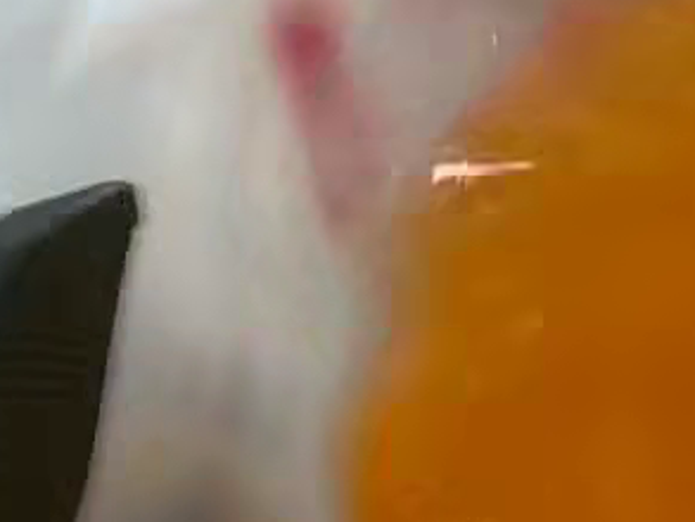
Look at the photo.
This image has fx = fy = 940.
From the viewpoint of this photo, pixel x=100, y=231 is 9.2 cm away.
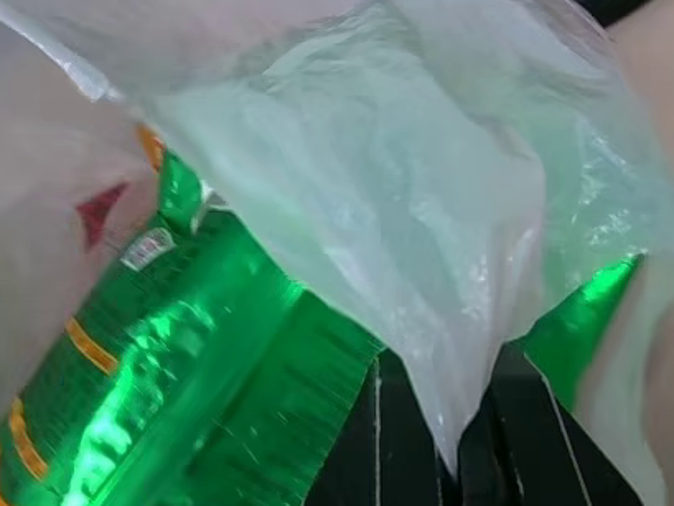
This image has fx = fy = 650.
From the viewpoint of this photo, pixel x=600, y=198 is 11.2 cm away.
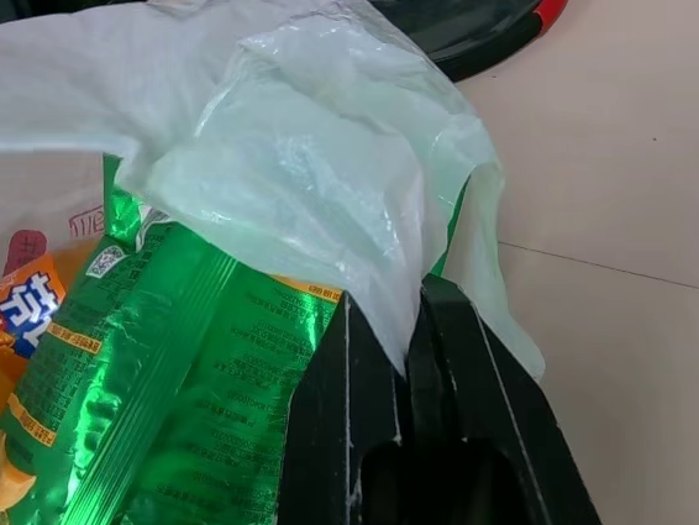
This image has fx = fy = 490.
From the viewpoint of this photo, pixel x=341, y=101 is 11.3 cm away.
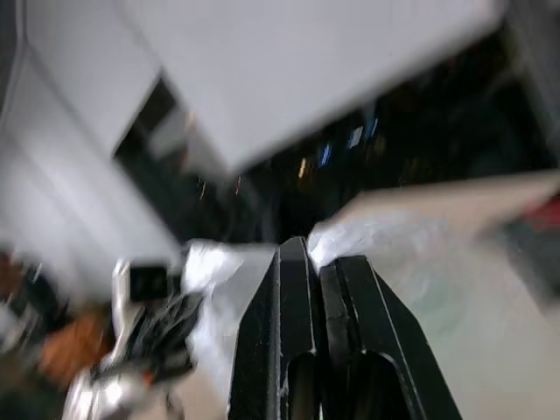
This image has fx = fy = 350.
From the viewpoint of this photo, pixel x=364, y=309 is 6.5 cm away.
